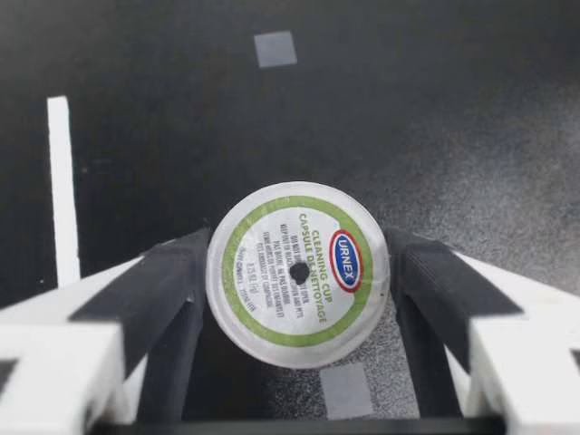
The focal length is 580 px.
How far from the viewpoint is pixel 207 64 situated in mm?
262

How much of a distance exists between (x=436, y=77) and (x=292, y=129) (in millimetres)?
71

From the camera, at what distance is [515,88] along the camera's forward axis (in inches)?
10.47

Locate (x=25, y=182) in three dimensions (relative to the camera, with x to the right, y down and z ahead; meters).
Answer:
(-0.119, -0.013, 0.243)

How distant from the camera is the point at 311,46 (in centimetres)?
26.7

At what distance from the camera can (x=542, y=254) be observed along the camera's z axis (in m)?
0.244

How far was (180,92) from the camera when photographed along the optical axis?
0.845 feet

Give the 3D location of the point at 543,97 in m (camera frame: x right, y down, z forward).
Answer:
(0.108, -0.054, 0.265)

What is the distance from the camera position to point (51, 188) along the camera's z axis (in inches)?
9.54

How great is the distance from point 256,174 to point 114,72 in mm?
80

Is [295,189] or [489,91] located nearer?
[295,189]

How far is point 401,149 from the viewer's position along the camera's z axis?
0.255 m

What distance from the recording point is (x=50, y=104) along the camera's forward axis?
0.253 metres

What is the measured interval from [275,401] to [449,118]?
14.3 cm

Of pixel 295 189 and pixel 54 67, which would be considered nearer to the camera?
pixel 295 189

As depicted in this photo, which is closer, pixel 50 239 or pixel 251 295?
pixel 251 295

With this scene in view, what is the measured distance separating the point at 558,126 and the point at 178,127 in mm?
170

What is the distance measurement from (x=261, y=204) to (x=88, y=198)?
139mm

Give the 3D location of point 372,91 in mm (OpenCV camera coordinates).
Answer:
(29, -56, 262)

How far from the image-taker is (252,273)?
0.124 meters

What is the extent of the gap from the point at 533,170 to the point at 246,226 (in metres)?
0.171
